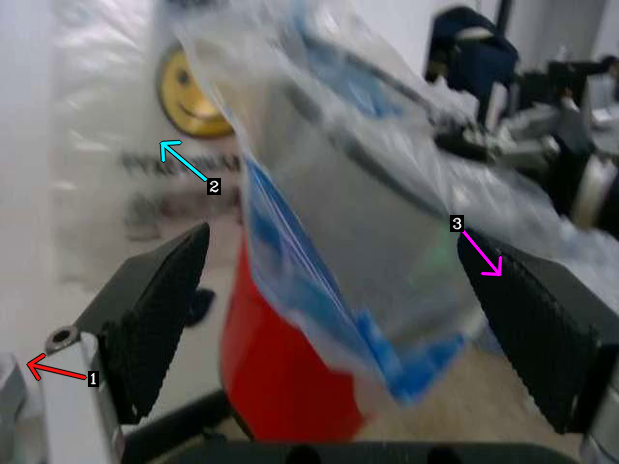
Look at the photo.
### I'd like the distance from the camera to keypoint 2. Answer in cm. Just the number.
36.5

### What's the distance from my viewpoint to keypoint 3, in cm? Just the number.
10.0

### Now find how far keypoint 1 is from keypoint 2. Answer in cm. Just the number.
23.5

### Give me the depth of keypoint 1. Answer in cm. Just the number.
34.5

